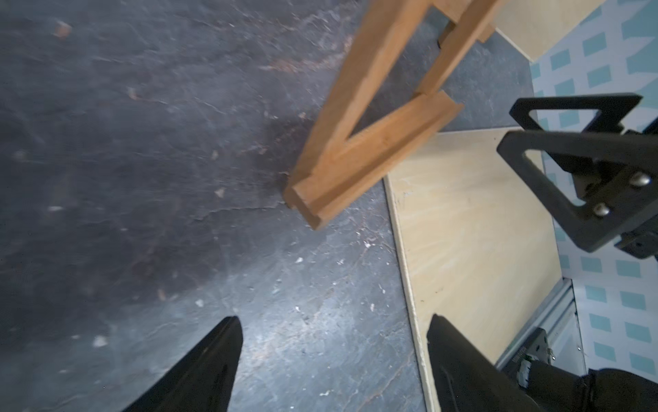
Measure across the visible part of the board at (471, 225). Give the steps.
Real span: about 29.6 cm
Edge pixels: (454, 132), (497, 358)
Span in the image = sqrt((497 - 454)^2 + (358 - 132)^2) = 230 px
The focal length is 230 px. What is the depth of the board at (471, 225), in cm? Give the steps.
Distance = focal length * real span / span in the image = 230 * 29.6 / 230 = 29.6 cm
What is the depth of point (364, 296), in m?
0.212
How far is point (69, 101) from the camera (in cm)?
12.1
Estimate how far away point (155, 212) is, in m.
0.137
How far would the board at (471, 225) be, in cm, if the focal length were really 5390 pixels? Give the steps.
Distance = focal length * real span / span in the image = 5390 * 29.6 / 230 = 693.7 cm
